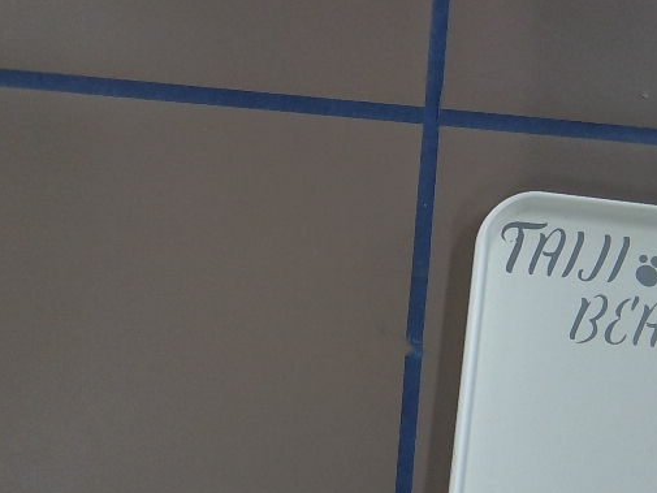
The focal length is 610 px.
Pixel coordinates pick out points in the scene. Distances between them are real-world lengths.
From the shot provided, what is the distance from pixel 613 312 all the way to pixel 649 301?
0.024 meters

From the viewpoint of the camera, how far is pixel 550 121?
354mm

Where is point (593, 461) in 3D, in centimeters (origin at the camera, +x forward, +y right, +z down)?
(35.4, 15.8, 12.8)

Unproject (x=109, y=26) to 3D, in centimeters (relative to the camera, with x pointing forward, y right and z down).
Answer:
(34.7, -12.3, -12.4)

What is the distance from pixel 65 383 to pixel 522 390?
0.866ft

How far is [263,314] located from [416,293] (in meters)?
0.090

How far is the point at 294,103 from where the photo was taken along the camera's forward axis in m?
0.351

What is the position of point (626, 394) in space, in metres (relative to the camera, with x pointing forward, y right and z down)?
(0.355, 0.178, 0.089)

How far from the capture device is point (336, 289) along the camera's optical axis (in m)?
0.353

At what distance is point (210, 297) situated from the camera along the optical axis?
35.1 cm

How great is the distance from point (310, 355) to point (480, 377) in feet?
0.332

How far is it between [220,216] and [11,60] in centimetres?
14.5

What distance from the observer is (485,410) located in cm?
35.3

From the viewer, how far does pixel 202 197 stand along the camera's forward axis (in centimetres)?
35.0

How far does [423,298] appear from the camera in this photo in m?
0.354

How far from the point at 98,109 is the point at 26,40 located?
5.5 centimetres

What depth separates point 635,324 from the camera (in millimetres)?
355

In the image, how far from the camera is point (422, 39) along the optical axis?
13.85 inches
